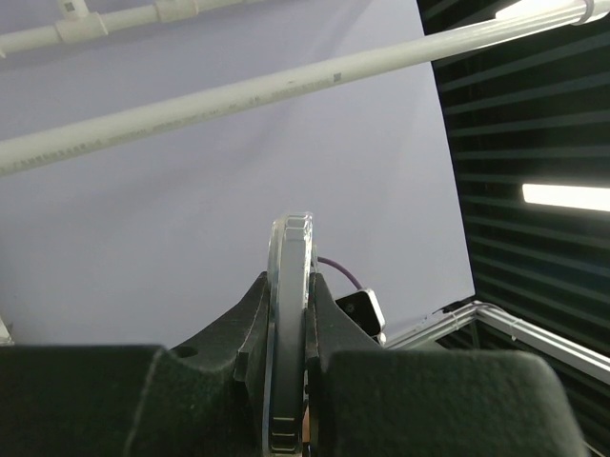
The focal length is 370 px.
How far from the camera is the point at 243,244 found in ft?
2.492

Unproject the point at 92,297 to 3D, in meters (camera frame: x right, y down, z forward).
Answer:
(-0.407, 0.122, 0.700)

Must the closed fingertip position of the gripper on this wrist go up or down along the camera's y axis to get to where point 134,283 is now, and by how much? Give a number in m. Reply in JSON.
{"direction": "down", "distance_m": 0.078}

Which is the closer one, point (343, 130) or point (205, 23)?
point (205, 23)

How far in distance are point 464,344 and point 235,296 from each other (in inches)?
134.10

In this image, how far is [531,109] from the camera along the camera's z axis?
6.712ft

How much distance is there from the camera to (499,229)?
2649 mm

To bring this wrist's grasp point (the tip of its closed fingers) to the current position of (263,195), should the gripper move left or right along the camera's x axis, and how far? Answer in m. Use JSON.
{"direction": "left", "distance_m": 0.083}

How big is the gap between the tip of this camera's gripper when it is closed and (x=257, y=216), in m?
0.619

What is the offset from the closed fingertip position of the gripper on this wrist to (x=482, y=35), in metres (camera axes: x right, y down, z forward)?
(0.192, -0.229, 0.244)

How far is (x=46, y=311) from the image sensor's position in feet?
2.233

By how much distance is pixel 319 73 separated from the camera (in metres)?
0.340

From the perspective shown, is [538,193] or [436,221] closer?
[436,221]

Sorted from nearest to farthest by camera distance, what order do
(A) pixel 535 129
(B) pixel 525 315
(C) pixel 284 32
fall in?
1. (C) pixel 284 32
2. (A) pixel 535 129
3. (B) pixel 525 315

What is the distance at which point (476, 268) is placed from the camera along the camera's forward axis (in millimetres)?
2981

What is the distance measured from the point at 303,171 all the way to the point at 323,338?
2.301ft

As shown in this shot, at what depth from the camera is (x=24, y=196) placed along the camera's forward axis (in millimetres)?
643

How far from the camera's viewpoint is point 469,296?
3.068 ft

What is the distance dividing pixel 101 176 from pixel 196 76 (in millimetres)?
253

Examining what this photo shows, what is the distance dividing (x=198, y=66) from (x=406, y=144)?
0.452 meters

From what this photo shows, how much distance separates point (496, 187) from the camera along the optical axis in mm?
2517

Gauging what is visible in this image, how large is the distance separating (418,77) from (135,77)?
1.856 feet

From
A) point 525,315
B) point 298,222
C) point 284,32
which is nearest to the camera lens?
point 298,222

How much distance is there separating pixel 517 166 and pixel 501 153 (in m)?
0.120

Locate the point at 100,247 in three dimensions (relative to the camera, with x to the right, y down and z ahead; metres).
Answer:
(-0.386, 0.026, 0.690)

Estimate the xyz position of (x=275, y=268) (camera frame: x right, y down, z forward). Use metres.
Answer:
(-0.010, 0.011, 0.116)

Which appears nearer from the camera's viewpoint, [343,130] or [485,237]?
[343,130]
